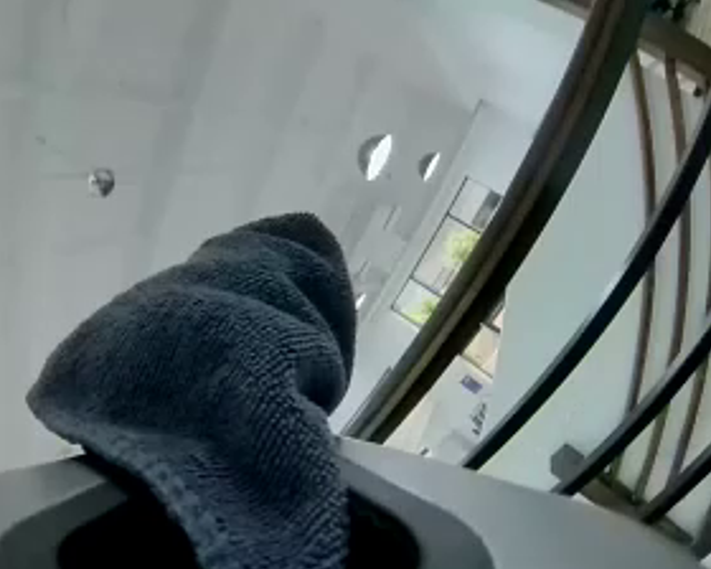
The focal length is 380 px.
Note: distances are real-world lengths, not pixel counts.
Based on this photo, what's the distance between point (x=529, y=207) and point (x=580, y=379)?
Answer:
6.1 feet
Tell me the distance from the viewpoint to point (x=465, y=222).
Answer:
25.1 feet
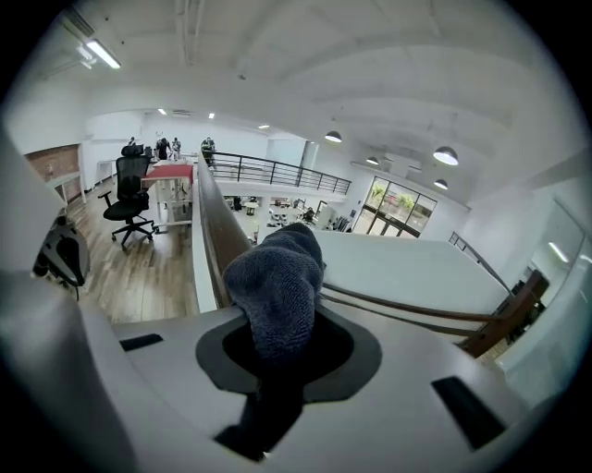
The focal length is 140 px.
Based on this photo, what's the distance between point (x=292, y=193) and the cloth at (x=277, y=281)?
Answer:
19.1 feet
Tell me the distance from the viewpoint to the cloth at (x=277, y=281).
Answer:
0.3 feet
